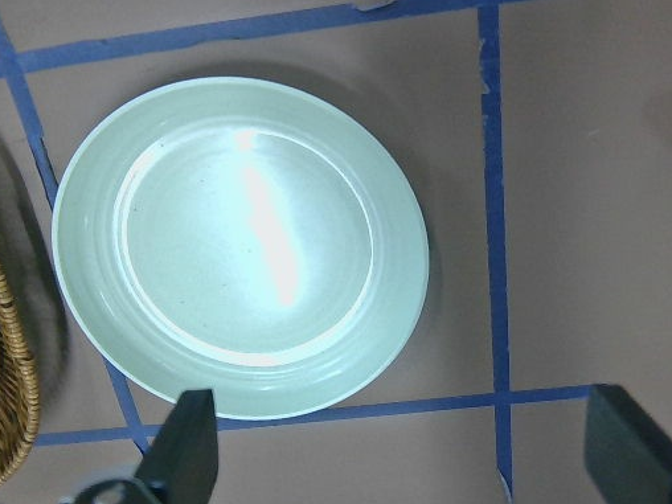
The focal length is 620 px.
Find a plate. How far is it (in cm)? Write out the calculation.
Location: (241, 240)
Edges: (59, 193), (423, 301)
Size in pixels = sqrt((423 - 59)^2 + (301 - 193)^2) = 380 px
Physical size ≈ 19.5 cm
Depth = focal length * physical size / size in pixels = 620 * 19.5 / 380 = 31.8 cm
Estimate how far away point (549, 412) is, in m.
0.391
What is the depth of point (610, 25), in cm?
29.5
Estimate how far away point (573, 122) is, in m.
0.315
